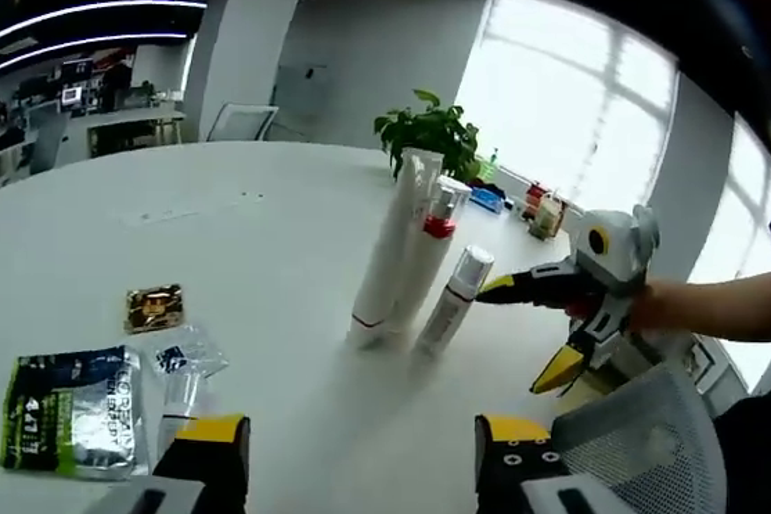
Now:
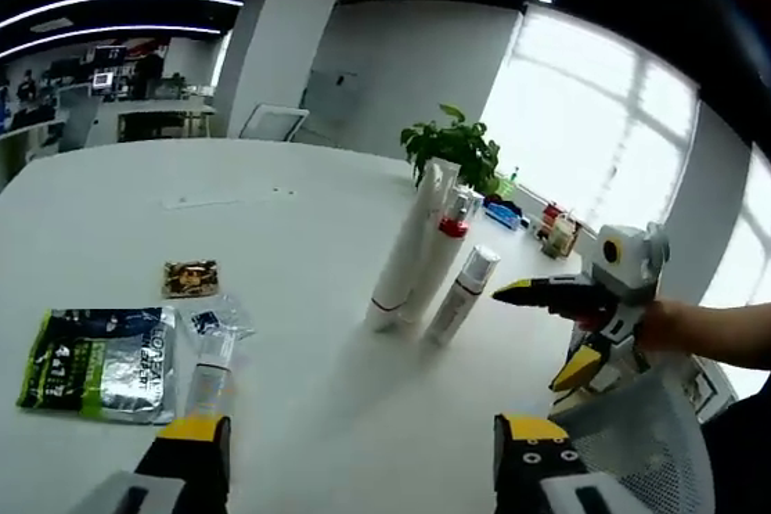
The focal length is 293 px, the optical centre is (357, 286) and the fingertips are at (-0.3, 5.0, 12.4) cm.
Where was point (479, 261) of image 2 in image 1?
[472, 263]
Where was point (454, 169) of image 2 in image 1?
[437, 161]
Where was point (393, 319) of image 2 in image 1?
[379, 333]
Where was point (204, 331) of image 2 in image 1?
[170, 369]
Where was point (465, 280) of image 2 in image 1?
[457, 286]
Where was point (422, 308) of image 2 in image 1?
[410, 316]
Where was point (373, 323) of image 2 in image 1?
[356, 341]
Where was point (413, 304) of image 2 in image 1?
[399, 314]
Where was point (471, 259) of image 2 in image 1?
[462, 262]
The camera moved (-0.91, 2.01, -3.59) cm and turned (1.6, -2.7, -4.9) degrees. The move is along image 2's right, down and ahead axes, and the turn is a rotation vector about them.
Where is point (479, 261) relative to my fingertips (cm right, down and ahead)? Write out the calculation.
Same point in image 1: (472, 263)
Lens distortion: too large to triangulate
Depth ~ 26.7 cm
Right of the camera ~ 11.9 cm
Down from the camera ~ -2.5 cm
From the fingertips = (right, down, depth) - fingertips = (11.9, -2.5, 26.7) - (-0.3, 5.0, 12.4) = (12.2, -7.5, 14.3) cm
If I closed now, would that point be between the fingertips? no
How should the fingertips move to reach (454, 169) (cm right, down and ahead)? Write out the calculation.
Same point in image 1: (437, 161)
Lens distortion: small
Corrected for the turn = (437, 161) rotated by (-1.6, 2.7, 4.9) degrees = (461, 177)
Shift in y = 177 - 169 = 8 px, too small to triangulate
Depth ~ 24.2 cm
Right of the camera ~ 8.9 cm
Down from the camera ~ -10.7 cm
From the fingertips = (right, down, depth) - fingertips = (8.9, -10.7, 24.2) - (-0.3, 5.0, 12.4) = (9.2, -15.7, 11.8) cm
If I closed now, would that point be between the fingertips? no
